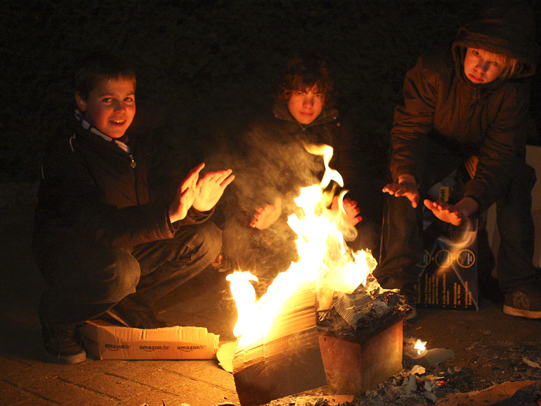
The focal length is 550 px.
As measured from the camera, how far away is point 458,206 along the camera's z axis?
3.70 meters

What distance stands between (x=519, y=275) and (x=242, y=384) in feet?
7.62

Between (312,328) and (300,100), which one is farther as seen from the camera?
(300,100)

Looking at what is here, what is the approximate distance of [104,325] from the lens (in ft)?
11.1

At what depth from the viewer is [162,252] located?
381 centimetres

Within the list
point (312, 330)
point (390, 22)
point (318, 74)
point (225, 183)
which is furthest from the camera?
point (390, 22)

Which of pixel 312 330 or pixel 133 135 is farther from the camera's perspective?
pixel 133 135

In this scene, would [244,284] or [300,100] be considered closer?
[244,284]

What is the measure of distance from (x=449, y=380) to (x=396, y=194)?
4.41ft

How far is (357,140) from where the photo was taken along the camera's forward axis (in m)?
4.46

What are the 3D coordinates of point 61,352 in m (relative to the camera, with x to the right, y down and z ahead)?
(-1.24, 0.89, 3.30)

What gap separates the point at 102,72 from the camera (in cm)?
360

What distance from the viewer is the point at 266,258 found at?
14.9 feet

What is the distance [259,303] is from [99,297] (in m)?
1.00

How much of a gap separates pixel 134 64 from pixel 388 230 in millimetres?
5109

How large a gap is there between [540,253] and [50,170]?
11.7 ft

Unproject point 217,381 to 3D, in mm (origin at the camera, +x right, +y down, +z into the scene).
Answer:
(-296, 992, 3070)

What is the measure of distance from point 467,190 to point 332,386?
70.2 inches

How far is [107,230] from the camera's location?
10.6 feet

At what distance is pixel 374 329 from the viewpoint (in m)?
2.79

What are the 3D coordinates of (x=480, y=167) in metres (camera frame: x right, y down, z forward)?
(1.50, -0.25, 3.90)

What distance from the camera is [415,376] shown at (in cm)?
293

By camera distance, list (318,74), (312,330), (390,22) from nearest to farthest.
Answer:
(312,330), (318,74), (390,22)
